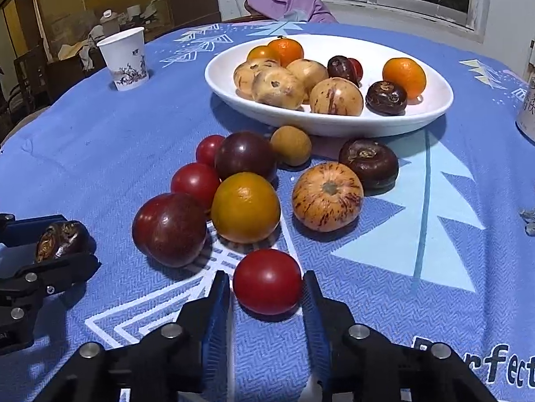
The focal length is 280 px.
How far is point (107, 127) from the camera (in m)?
0.267
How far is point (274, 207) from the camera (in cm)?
14.2
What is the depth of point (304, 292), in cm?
11.6
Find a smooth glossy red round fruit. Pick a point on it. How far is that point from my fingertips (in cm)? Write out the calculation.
Where the fingertips would meet: pixel (268, 285), depth ≈ 12.9 cm
Smooth glossy red round fruit: pixel (265, 280), depth ≈ 11.4 cm
Ahead = object depth − fingertip depth = 11.4 − 12.9 = -1.5 cm
Right of the fingertips ≈ -0.1 cm
Down from the fingertips ≈ -0.6 cm
Straight-line distance = √(ahead² + right² + down²) = √((-1.5)² + (-0.1)² + (-0.6)²) = 1.6 cm
